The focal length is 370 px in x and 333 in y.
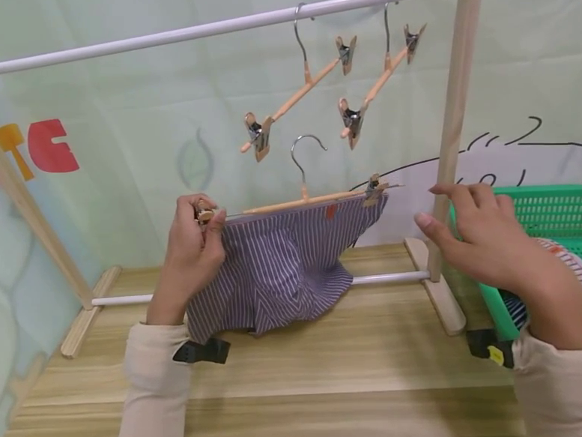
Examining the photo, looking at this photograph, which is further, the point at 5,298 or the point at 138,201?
the point at 138,201

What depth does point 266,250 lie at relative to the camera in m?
0.468

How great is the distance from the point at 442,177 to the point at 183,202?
0.333 m

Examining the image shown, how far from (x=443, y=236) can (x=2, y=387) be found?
1.869 feet

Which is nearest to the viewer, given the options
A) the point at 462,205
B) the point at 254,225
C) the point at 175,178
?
the point at 462,205

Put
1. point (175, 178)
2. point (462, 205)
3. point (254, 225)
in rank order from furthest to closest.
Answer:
point (175, 178)
point (254, 225)
point (462, 205)

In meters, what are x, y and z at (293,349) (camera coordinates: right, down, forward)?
(0.003, 0.208, 0.534)

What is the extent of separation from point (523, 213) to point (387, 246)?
0.220m

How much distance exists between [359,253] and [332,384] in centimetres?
27.5

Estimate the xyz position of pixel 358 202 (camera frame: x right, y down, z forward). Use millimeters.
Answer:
(88, -24, 503)

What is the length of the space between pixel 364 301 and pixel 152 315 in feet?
1.140

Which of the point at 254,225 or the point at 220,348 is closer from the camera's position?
the point at 220,348

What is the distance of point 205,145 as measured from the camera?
57.9cm

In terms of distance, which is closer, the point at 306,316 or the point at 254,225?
the point at 254,225

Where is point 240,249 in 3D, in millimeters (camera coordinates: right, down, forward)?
(-64, 43, 456)

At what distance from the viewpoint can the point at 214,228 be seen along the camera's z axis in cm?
40.1

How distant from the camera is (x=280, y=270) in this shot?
0.481m

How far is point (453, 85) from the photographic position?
43.5cm

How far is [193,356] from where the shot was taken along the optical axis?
1.208ft

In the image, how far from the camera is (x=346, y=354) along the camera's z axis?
20.57 inches

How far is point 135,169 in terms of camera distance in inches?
23.14

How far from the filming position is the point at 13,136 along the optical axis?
0.511m

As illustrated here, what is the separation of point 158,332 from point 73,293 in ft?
1.110
